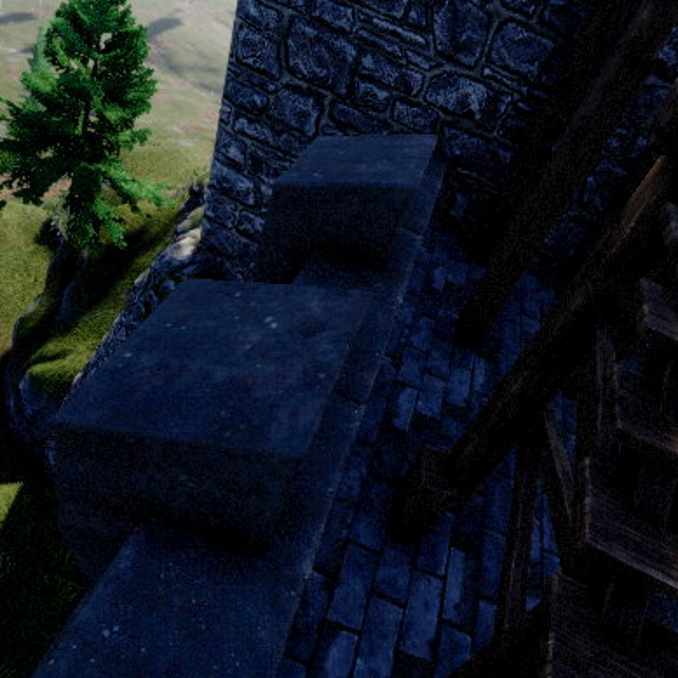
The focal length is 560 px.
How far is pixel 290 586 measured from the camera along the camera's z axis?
309 cm

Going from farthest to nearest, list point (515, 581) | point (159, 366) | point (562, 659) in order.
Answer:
1. point (159, 366)
2. point (515, 581)
3. point (562, 659)

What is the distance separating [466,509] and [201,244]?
7656 millimetres

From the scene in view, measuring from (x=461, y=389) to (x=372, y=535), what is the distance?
2.13 metres

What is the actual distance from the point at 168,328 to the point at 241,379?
73cm

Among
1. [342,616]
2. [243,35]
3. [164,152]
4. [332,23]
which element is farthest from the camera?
[164,152]

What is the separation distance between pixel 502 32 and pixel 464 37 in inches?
19.2

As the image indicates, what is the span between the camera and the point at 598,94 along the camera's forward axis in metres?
4.59

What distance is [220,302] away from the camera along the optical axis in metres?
3.55

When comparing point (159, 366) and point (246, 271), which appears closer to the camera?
point (159, 366)

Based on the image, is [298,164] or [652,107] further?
[652,107]

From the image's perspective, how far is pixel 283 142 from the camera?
28.8 feet

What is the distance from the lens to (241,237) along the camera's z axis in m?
10.2

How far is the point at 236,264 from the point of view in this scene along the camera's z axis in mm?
10636

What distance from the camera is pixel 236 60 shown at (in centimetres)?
833

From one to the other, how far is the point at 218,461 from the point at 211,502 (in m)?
0.37

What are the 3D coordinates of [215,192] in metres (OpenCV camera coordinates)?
(-2.19, -2.62, 9.89)

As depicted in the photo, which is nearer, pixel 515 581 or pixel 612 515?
pixel 612 515

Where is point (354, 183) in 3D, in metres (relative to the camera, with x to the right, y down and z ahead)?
(0.14, -1.39, 4.89)

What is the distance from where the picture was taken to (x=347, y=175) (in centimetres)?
503

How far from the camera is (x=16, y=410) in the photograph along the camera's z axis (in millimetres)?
15373

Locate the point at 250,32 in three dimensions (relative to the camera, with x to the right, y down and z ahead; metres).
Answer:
(-1.29, -4.49, 7.95)

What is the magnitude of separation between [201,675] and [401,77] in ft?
23.8
